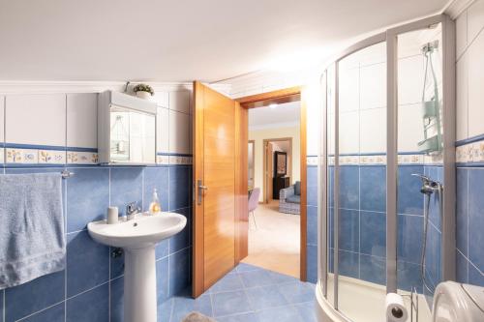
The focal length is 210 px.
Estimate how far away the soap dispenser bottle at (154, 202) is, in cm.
163.8
